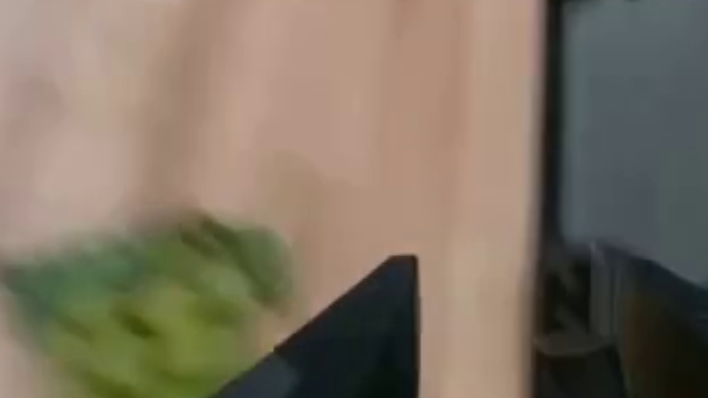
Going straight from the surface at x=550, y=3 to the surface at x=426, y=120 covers 0.124 m.
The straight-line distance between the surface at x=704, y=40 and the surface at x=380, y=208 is 1.698 m.
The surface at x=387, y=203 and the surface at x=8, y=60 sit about 0.161 m from each other.
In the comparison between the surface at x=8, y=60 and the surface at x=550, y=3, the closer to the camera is the surface at x=8, y=60.
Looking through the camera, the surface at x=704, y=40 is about 1.745 m away.
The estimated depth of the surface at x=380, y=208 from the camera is 0.336 m.
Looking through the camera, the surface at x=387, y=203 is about 0.338 m away.
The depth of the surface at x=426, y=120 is 0.361 m.
